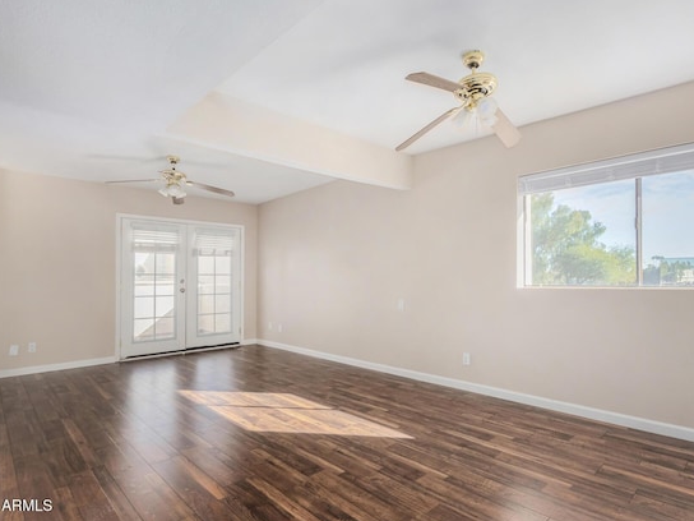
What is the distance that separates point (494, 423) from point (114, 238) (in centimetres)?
566

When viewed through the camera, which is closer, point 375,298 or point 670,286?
point 670,286

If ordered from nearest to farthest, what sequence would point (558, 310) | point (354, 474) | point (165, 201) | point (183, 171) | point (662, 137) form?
1. point (354, 474)
2. point (662, 137)
3. point (558, 310)
4. point (183, 171)
5. point (165, 201)

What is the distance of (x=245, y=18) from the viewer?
1906 millimetres

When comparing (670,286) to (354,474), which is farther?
(670,286)

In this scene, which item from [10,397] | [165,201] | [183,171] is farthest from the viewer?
[165,201]

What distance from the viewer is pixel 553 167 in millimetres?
3517

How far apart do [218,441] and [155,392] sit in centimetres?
169

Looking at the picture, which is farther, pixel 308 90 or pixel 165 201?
pixel 165 201

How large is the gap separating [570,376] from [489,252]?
1366 mm

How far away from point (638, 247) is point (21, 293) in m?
6.95

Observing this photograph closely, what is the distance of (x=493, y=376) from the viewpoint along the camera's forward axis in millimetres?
3908

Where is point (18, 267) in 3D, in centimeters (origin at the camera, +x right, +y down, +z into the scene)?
(-417, 9, 523)

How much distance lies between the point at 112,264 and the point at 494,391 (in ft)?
18.0

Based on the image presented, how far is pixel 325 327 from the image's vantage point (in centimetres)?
592

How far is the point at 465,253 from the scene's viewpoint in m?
4.16

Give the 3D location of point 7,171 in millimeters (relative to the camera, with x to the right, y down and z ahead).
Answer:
(-4280, -1125, 5181)

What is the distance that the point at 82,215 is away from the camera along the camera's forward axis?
5.70m

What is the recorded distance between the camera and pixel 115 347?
19.4 feet

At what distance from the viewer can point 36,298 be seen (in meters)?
5.34

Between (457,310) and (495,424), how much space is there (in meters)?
1.34

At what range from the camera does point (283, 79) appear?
292 centimetres

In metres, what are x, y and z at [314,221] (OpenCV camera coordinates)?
(-0.50, -0.62, 6.21)
